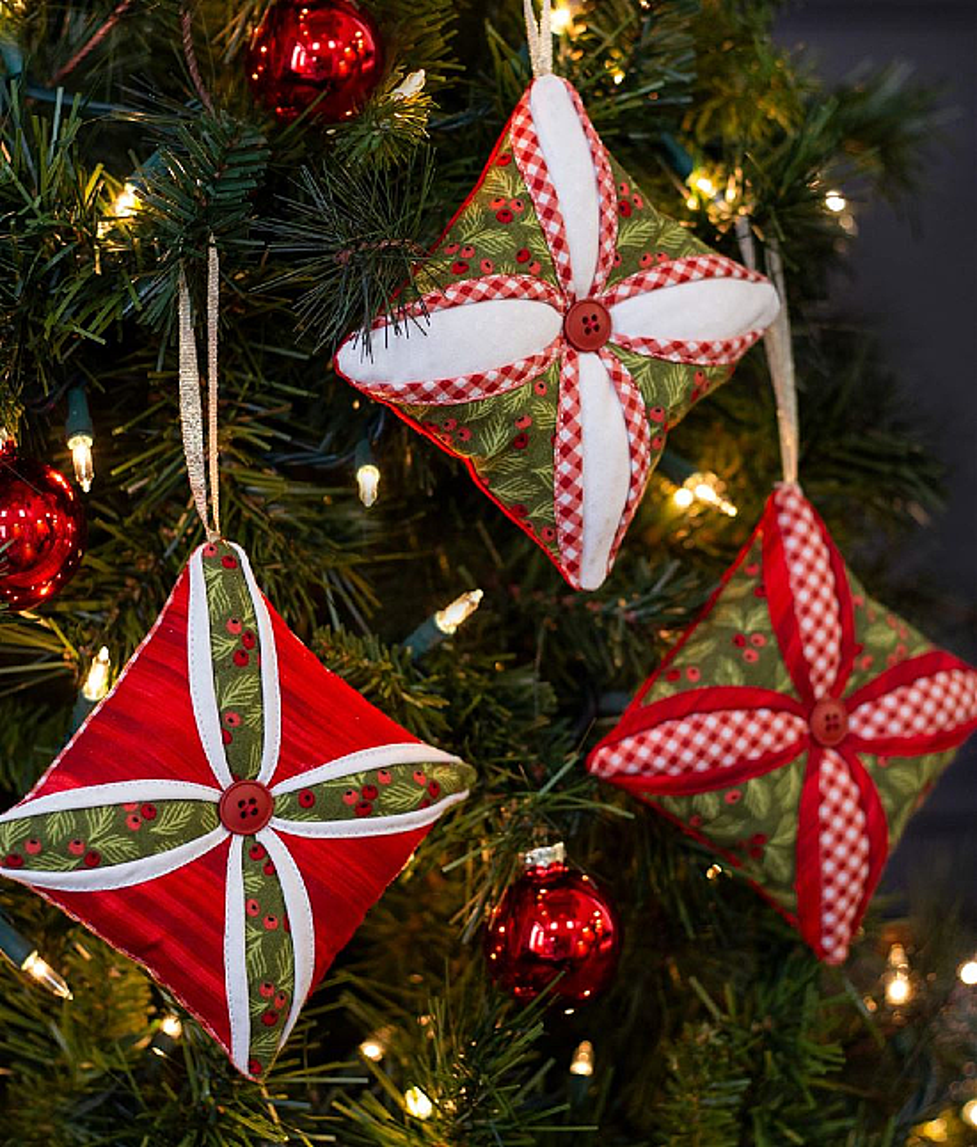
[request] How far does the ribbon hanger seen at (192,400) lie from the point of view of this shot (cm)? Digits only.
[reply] 47.8
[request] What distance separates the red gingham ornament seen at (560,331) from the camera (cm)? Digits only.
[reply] 50.1
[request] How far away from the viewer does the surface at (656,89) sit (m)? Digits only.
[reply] 0.542
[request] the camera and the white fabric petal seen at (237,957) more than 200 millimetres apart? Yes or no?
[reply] yes
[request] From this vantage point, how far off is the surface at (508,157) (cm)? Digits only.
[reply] 49.7
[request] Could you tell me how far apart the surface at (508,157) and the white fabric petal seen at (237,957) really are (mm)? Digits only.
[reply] 216
